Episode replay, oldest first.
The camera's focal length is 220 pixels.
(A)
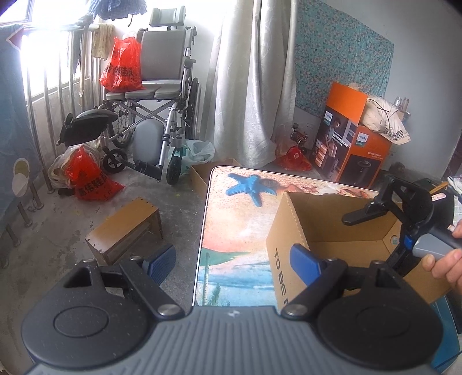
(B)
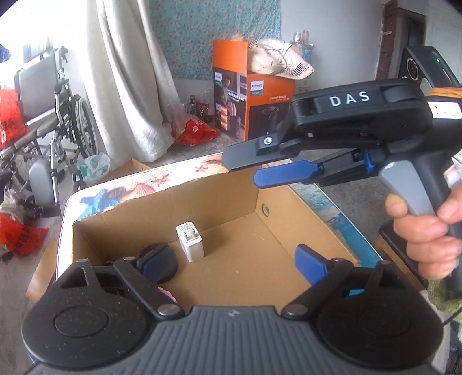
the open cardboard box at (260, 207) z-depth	0.382 meters
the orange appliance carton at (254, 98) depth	1.278 meters
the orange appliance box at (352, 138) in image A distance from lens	1.242 meters
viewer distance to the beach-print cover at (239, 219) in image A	0.417 meters
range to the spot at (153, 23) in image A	1.210 meters
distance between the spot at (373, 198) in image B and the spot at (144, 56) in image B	1.596 meters
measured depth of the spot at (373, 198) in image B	1.153 meters
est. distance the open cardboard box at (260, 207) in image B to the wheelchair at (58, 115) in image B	1.182 meters
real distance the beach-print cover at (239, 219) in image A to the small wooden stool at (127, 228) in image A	0.502 meters
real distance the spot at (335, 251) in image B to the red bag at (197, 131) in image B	1.364 meters
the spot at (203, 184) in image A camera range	1.145 meters
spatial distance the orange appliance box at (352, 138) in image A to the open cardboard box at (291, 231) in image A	1.289 meters
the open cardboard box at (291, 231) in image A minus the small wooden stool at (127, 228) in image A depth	-0.443 meters
